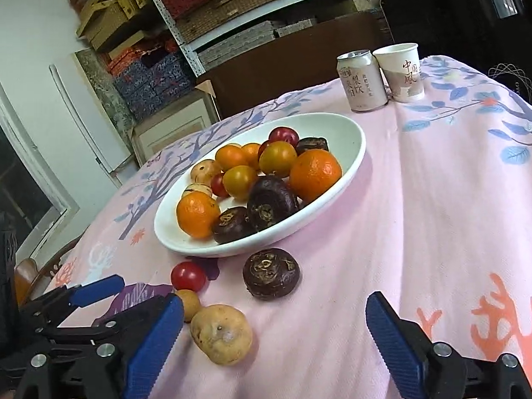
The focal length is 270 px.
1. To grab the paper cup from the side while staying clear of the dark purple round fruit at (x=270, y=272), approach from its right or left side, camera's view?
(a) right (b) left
a
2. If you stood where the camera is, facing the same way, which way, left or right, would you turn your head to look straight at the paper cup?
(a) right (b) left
a
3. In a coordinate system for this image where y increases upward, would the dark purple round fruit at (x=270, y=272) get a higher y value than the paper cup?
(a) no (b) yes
a
